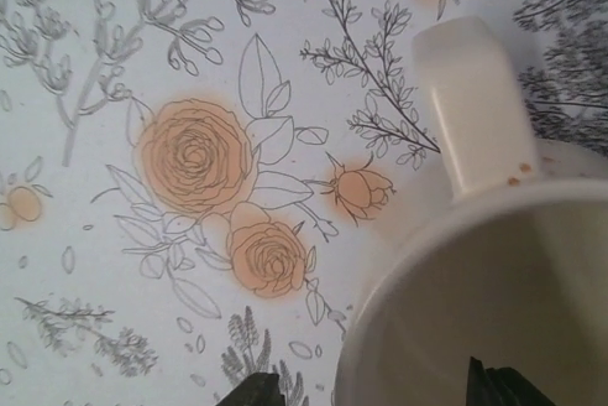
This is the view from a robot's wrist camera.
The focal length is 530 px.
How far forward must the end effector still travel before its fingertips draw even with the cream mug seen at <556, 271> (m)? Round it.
0.07 meters

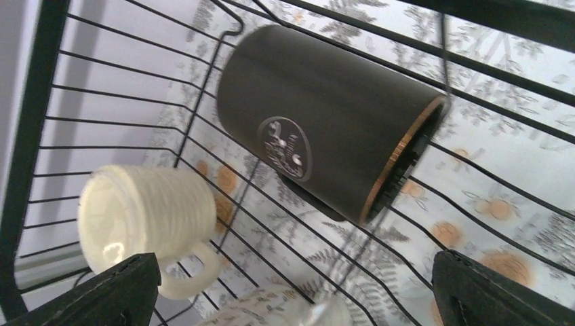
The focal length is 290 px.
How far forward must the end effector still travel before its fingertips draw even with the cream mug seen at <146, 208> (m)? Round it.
0.12 meters

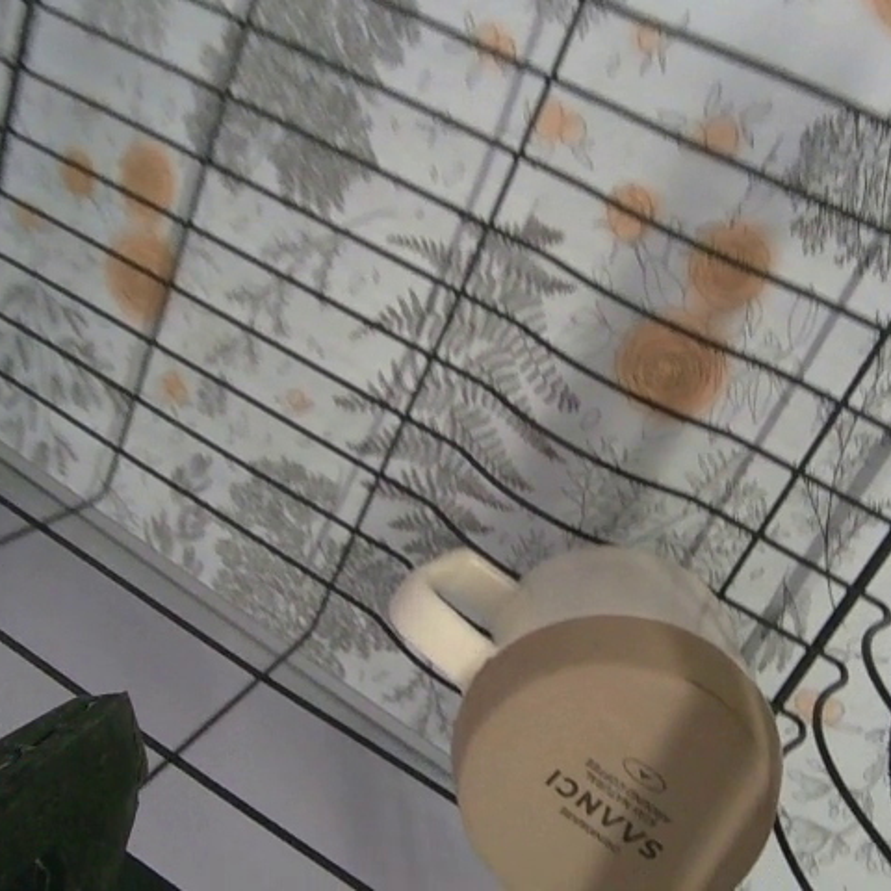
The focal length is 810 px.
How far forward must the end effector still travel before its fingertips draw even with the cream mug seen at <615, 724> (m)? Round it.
0.09 meters

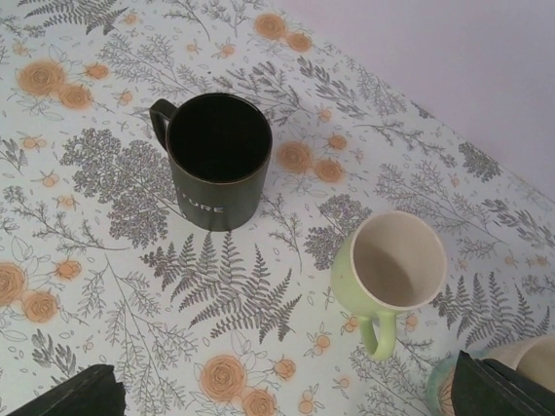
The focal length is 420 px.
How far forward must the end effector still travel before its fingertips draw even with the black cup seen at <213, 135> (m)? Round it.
0.31 meters

